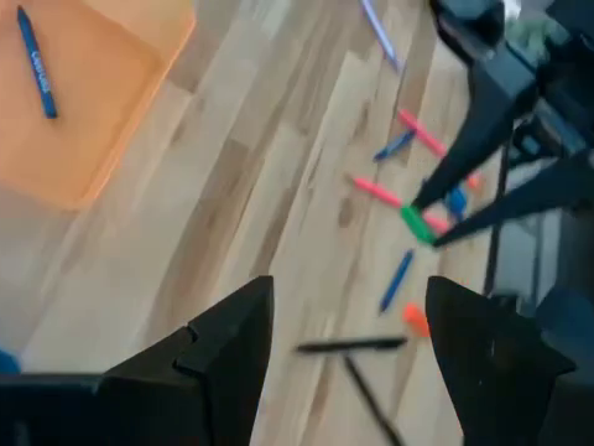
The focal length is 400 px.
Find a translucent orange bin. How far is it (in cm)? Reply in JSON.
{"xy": [110, 41], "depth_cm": 34.3}
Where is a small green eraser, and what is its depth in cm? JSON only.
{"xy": [412, 217], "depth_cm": 20.7}
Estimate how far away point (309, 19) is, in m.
0.47
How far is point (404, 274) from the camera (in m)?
0.48
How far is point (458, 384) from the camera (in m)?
0.09
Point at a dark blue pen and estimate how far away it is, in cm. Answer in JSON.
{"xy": [43, 86], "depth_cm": 30.3}
